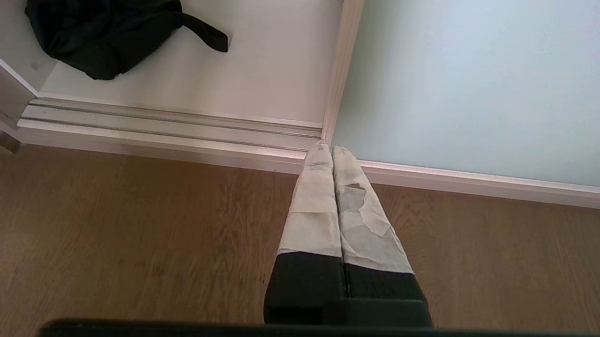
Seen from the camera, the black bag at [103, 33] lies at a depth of 727 millimeters.
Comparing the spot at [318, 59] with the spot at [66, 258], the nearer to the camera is the spot at [66, 258].
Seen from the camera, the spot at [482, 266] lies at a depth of 723 millimeters.
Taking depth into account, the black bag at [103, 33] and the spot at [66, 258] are 535 millimeters apart.
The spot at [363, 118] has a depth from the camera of 546 millimeters.
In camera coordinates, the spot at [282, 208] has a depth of 717 millimeters.
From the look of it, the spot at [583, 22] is 350 millimeters from the camera.
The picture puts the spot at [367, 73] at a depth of 442 millimeters.
